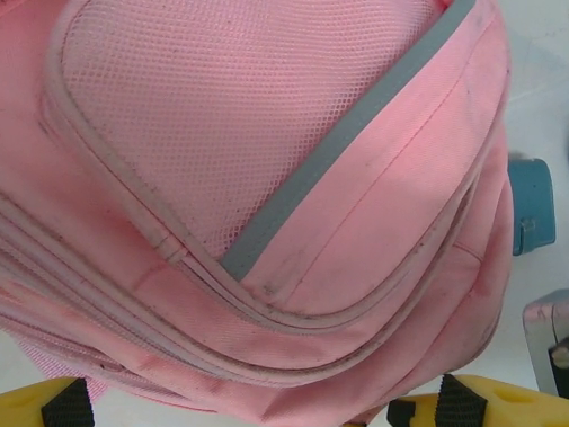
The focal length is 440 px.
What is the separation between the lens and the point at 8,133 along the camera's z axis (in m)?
0.113

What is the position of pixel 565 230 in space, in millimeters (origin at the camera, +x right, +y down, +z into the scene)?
(274, 17, 447)

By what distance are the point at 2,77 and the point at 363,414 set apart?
18.1 cm

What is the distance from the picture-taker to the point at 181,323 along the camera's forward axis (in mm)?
129

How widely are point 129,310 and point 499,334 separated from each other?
1.082 ft

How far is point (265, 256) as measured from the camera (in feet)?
0.451

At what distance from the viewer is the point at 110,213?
4.77 inches

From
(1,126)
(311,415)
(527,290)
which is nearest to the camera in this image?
(1,126)

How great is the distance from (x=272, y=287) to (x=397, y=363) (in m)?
0.077

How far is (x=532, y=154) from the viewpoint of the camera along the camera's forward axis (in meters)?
0.437

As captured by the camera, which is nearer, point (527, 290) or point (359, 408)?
point (359, 408)

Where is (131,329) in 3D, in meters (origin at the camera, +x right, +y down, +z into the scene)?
(-0.044, 0.033, 0.123)

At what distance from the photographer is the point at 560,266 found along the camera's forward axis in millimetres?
431

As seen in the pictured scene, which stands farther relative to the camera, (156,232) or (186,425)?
(186,425)

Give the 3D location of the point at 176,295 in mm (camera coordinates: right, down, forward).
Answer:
(-32, 24, 128)

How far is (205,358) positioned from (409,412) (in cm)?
13.6

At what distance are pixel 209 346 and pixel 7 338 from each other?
0.100m

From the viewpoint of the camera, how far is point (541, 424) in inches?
2.75

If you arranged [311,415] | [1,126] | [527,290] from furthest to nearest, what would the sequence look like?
[527,290], [311,415], [1,126]

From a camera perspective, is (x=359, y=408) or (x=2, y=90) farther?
(x=359, y=408)

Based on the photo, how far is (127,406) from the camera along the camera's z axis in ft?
0.638

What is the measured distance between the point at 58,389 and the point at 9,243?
47 mm

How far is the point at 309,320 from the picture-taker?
0.477 feet
